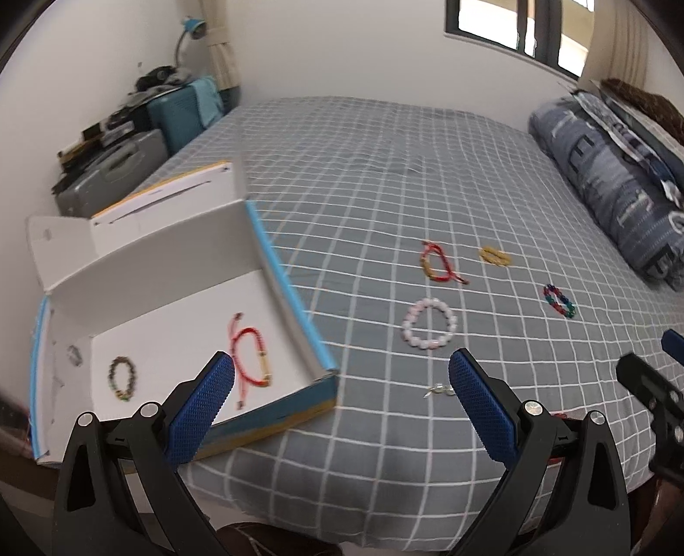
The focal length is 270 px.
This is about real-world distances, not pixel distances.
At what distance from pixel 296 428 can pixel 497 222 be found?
53.9 cm

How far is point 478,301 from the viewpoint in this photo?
1.137ft

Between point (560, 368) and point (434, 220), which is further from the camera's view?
point (434, 220)

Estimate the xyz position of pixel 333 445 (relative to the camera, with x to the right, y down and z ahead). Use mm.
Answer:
(-8, 165, 227)

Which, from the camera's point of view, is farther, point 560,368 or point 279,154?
point 279,154

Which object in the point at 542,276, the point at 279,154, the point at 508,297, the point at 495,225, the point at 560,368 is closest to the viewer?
the point at 560,368

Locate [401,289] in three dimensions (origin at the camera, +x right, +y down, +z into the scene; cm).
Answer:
(8.2, 1.5, 36.4)

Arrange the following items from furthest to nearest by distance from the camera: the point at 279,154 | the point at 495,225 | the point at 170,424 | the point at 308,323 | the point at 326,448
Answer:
the point at 279,154
the point at 495,225
the point at 326,448
the point at 308,323
the point at 170,424

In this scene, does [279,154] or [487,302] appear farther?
[279,154]

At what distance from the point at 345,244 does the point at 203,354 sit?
0.880 feet

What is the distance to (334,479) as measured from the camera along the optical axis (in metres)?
0.20

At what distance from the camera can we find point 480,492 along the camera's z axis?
0.18 m

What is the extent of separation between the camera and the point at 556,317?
1.051ft

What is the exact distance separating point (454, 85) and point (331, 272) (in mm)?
1089

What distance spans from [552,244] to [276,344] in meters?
0.59

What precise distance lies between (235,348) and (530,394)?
372 mm

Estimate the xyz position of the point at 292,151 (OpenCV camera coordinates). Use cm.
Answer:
(-14.8, -38.0, 72.9)

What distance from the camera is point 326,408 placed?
0.804ft

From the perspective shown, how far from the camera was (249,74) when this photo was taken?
97.0cm

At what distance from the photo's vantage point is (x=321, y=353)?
179mm

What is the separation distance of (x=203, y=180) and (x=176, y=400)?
0.51 meters

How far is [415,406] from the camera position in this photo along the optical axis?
25.4 cm

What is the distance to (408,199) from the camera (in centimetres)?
54.3
